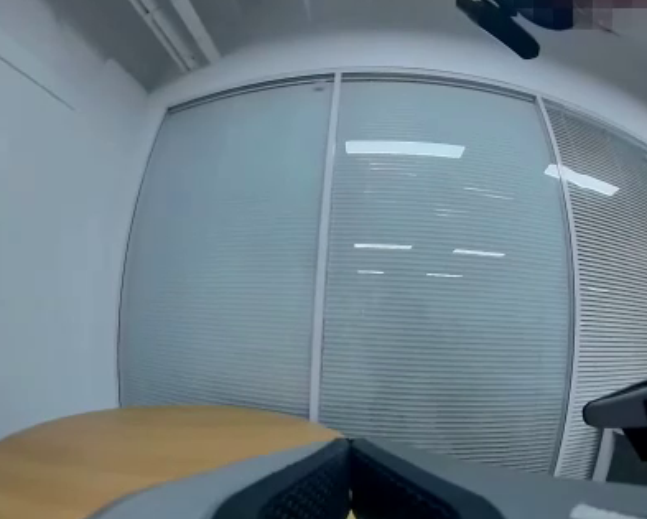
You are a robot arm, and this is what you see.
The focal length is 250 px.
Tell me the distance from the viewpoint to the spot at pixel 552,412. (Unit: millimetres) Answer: Approximately 642 millimetres.
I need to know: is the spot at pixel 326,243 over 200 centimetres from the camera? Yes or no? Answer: no
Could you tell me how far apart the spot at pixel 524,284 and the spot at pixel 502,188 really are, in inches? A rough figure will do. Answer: 17 inches
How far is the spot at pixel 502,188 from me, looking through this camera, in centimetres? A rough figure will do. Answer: 95 centimetres.
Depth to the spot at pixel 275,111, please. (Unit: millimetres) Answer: Its depth is about 1280 millimetres.
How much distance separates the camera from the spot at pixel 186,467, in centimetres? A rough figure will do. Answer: That's 40 centimetres.
